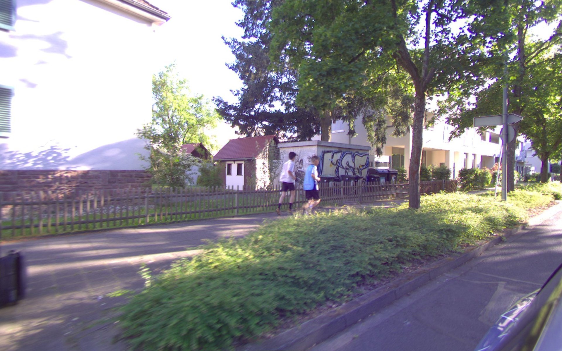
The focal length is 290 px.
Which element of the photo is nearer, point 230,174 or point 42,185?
point 42,185

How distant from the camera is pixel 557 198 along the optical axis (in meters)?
14.9

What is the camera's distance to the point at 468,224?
6098mm

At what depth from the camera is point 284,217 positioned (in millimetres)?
8226

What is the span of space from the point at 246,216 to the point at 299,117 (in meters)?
13.6

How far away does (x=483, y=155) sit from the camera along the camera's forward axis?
41.7 metres

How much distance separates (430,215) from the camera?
667 cm

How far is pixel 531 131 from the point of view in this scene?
66.1 ft

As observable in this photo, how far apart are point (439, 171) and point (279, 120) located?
12.0 meters

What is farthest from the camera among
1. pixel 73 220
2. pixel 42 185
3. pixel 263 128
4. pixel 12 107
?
pixel 263 128

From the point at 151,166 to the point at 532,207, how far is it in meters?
14.7

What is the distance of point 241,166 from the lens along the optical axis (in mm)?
19388

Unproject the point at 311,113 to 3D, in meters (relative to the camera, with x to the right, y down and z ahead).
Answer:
(2.37, -3.96, 20.32)

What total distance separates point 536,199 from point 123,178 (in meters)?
16.7

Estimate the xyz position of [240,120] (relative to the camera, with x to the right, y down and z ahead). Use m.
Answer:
(-2.71, -3.70, 21.46)

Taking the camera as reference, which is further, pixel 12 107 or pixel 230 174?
pixel 230 174

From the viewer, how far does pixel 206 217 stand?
7655mm

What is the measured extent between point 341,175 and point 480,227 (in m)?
9.90

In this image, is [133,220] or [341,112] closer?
[133,220]

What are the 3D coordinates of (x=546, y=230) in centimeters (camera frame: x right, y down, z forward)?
(727, 151, 784)

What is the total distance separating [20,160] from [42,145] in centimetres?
65

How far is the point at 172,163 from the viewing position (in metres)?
10.1

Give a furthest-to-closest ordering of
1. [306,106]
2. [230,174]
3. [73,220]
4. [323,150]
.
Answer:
1. [230,174]
2. [323,150]
3. [73,220]
4. [306,106]
